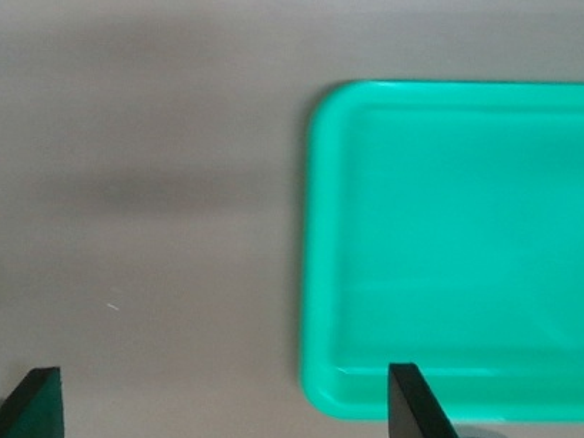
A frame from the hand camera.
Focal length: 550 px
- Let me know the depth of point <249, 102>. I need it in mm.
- 375mm.
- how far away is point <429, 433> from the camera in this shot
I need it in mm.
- Roughly 120mm from the viewpoint.
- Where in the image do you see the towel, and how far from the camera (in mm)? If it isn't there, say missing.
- missing
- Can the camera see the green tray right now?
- Yes
